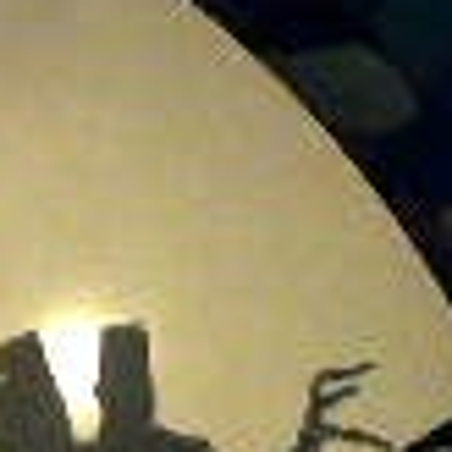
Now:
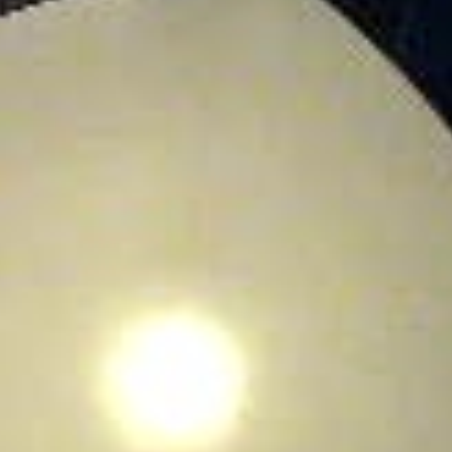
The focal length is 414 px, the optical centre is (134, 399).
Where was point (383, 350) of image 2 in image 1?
out of view
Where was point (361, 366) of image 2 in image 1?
out of view
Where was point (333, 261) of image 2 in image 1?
out of view
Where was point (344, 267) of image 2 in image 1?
out of view
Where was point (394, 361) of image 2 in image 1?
out of view
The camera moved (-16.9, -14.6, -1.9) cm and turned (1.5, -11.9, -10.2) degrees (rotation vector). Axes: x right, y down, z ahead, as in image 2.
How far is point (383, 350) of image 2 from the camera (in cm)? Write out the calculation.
Same point in image 1: out of view, so can't triangulate
Estimated depth ≈ 23.3 cm
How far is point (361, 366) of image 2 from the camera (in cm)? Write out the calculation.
Same point in image 1: out of view, so can't triangulate
Estimated depth ≈ 23.3 cm
